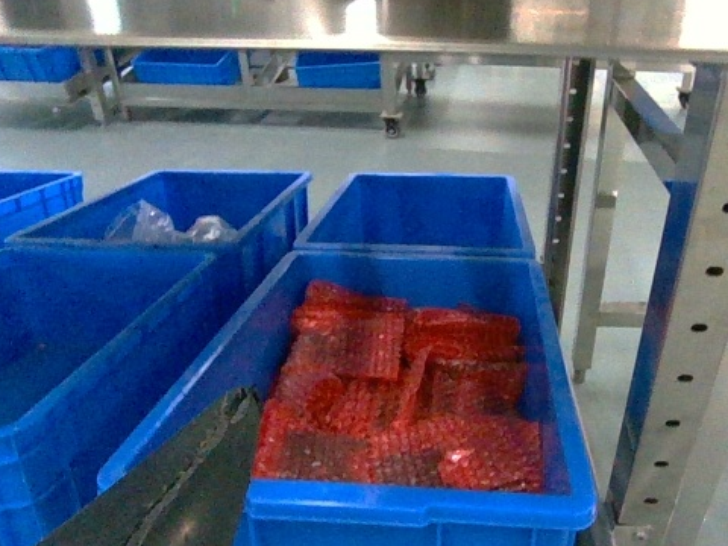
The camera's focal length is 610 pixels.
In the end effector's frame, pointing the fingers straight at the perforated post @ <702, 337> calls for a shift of 0.178 meters right and 0.198 meters down.
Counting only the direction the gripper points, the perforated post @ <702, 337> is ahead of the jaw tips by 0.296 meters.
